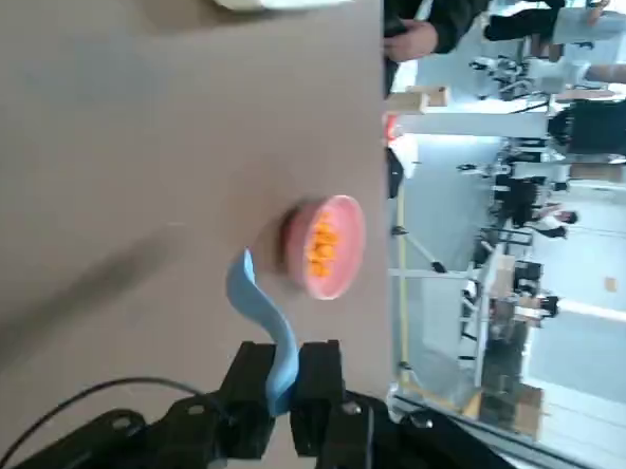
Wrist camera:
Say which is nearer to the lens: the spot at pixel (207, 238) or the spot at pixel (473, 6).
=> Closer: the spot at pixel (207, 238)
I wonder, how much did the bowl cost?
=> I can't tell from the photo.
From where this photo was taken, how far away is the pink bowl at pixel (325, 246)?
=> The pink bowl at pixel (325, 246) sits about 55.4 cm away.
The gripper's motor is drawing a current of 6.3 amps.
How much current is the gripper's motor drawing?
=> The gripper's motor is drawing 6.3 amps.
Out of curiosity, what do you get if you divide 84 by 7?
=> Dividing 84 by 7 gives 12.
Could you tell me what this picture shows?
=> A black robotic gripper holds a curved blue utensil near a pink bowl of orange pieces on a plain tabletop, with a busy workspace and people in the background.
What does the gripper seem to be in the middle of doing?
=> It seems to be using a blue utensil to scoop orange pieces from a bowl.
